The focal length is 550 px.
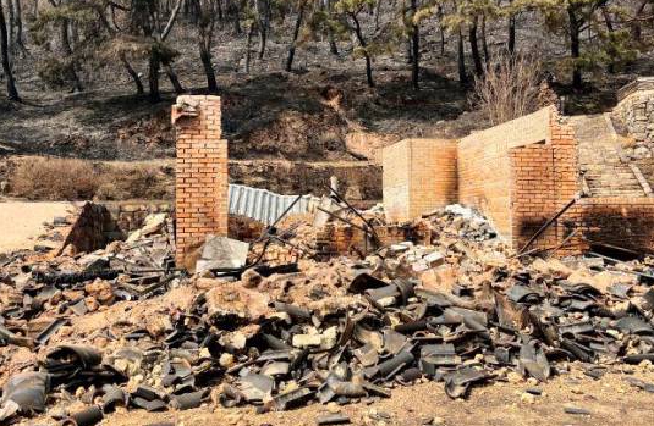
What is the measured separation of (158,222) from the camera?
10.1 m

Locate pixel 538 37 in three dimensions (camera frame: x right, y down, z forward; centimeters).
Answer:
(1275, -1064, 3408)

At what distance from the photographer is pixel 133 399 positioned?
149 inches

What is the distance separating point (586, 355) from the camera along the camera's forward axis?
4661mm

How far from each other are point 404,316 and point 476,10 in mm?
20986

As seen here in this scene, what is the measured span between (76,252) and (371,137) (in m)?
17.8

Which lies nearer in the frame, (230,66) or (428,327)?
(428,327)

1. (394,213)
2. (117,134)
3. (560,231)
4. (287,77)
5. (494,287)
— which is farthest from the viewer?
(287,77)

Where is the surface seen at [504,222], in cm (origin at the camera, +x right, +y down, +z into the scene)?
(254, 14, 805)

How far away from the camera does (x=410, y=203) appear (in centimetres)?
978

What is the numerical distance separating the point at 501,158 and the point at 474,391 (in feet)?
16.0

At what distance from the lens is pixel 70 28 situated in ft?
113

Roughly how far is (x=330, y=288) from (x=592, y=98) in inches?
956

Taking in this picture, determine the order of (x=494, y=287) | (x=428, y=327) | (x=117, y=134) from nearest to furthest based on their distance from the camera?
(x=428, y=327) → (x=494, y=287) → (x=117, y=134)

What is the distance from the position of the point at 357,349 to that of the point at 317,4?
2878 cm

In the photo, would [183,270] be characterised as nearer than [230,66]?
Yes

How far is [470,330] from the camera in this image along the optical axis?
4.61 meters

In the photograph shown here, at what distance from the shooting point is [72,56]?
2447cm

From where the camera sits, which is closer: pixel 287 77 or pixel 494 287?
pixel 494 287

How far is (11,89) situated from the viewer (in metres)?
27.0

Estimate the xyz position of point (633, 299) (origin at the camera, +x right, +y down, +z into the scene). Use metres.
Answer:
(3.02, 0.86, 5.58)

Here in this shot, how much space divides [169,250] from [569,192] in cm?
580

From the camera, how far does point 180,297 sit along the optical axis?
511 cm
